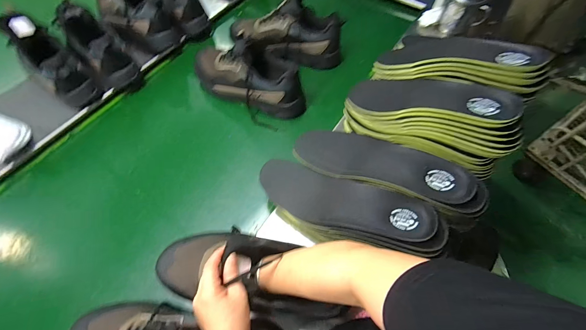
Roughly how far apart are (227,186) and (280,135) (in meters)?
0.179

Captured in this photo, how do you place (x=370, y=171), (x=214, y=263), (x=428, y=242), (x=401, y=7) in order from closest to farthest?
(x=214, y=263) < (x=428, y=242) < (x=370, y=171) < (x=401, y=7)

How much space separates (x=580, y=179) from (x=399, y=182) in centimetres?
142.5

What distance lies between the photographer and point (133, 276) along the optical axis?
535 mm

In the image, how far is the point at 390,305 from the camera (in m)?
0.208

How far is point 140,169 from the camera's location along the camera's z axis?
2.069 feet

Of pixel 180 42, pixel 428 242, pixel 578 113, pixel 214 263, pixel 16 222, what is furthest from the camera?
pixel 578 113

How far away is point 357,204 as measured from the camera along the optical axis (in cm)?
47.4

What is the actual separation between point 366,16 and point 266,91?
31.00 inches

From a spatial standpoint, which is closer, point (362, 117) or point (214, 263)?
point (214, 263)

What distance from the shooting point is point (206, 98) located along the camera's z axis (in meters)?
0.744

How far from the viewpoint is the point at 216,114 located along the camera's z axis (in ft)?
2.333

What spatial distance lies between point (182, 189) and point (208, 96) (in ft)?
0.918

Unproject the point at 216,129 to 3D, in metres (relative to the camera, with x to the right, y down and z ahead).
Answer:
(-0.197, -0.092, 0.689)

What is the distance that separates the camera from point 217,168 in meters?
0.639

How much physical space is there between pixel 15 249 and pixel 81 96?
367mm

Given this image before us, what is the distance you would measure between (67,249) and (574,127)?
75.05 inches

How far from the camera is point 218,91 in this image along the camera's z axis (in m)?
0.719

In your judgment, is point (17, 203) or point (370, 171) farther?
point (17, 203)

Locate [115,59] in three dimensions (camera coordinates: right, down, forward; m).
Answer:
(-0.457, -0.271, 0.687)

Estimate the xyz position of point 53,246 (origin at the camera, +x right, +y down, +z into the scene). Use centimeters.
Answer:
(-49.2, 16.7, 54.7)

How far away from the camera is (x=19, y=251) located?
534 millimetres
